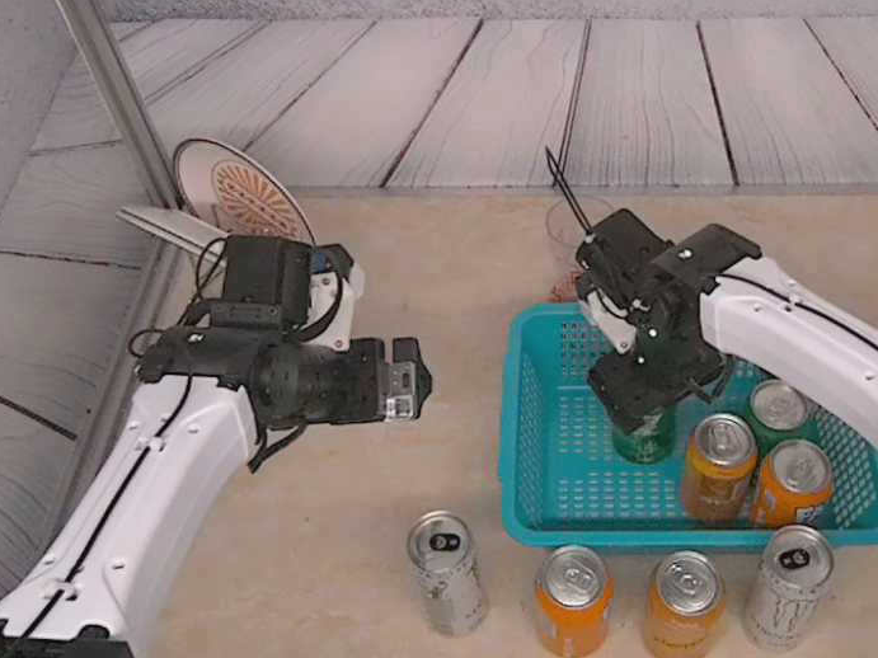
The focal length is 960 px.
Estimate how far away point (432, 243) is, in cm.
118.9
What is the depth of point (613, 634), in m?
0.872
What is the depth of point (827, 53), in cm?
111.0
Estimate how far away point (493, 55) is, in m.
1.109
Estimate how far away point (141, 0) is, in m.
1.062
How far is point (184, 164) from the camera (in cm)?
104.4
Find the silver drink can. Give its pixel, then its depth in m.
(441, 544), 0.778 m
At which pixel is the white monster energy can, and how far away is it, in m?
(790, 582), 0.762 m
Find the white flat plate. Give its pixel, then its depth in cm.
(172, 230), 92.0 cm
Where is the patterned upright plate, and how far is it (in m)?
(217, 184), 1.059 m
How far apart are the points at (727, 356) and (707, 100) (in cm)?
55.3
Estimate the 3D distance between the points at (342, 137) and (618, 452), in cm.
53.7
